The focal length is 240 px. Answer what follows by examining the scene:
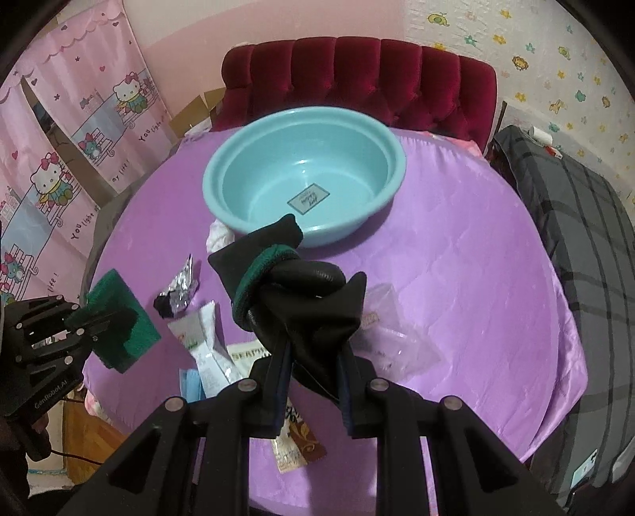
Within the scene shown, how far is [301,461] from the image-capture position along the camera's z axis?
20.4 centimetres

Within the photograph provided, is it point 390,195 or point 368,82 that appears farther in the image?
point 368,82

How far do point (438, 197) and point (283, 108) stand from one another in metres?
0.909

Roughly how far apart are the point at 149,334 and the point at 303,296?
5.56 inches

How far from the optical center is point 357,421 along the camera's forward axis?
0.066 metres

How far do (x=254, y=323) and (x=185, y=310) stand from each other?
0.787 feet

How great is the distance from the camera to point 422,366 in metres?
0.244

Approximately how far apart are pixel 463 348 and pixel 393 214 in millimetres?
211

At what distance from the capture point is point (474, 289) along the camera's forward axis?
27.1cm

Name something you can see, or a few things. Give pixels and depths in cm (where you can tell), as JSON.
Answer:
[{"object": "green cuff", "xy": [256, 272], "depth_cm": 11.9}, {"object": "empty light blue basin", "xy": [303, 178], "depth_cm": 39.2}, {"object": "grey bed", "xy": [587, 237]}]

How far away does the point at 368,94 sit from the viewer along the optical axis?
0.792m

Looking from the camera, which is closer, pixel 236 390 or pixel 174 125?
pixel 236 390

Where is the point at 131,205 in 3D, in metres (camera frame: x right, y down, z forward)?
(-0.408, -0.157, 0.423)

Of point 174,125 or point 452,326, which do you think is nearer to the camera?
point 452,326

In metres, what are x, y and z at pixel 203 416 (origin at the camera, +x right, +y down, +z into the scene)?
(-0.037, 0.047, 0.066)

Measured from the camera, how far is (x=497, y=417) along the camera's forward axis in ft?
0.637

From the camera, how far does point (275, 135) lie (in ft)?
1.193

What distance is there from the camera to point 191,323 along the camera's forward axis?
0.910 feet
